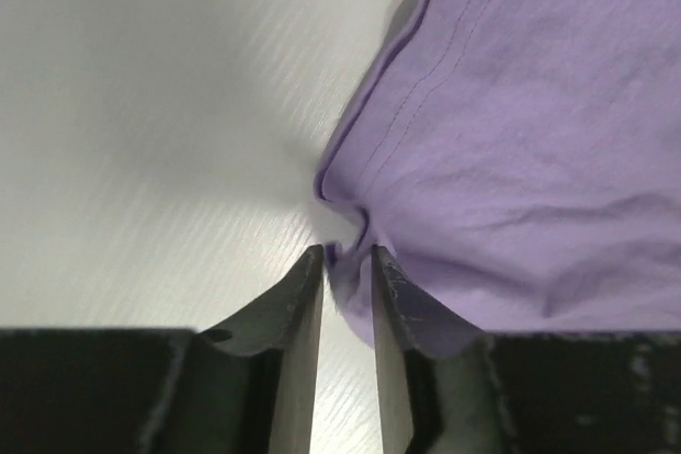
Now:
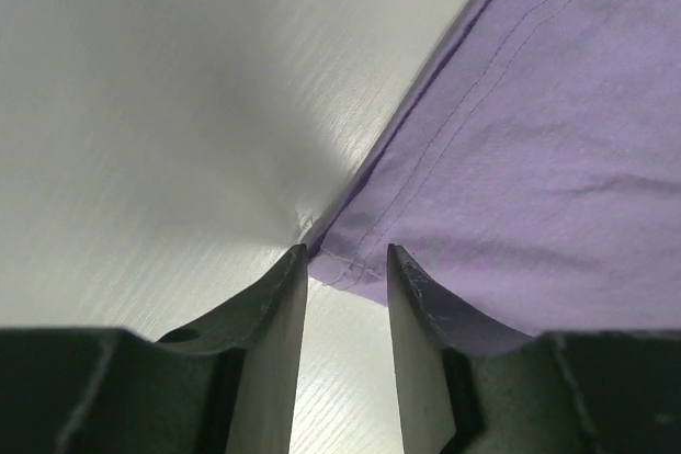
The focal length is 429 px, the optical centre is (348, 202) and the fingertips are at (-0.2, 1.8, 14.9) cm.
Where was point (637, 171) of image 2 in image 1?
[552, 202]
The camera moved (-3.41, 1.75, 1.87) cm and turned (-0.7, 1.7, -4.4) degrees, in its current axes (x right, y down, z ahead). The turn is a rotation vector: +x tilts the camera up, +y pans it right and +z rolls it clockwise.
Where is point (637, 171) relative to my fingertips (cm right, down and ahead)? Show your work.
Same point in image 1: (552, 202)
Lens distortion: small
Corrected for the turn = (552, 202) rotated by (0.7, -1.7, 4.4) degrees = (536, 212)
Shift in x = 536 - 637 = -101 px
Pixels from centre = 536 - 348 = 188 px
Depth = (focal length · move right - pixels from centre · move ahead) / shift = (429 · (-3.41) - 188 · 1.87) / (-101) = (-1462.89 - 351.56) / (-101) = -1814.45 / (-101) = 18.0 cm
Right of the camera ≈ 12.4 cm
Down from the camera ≈ -1.3 cm
From the fingertips = (right, down, depth) - fingertips = (12.4, -1.3, 18.0) - (-0.2, 1.8, 14.9) = (12.6, -3.1, 3.1) cm
Between the fingers? no
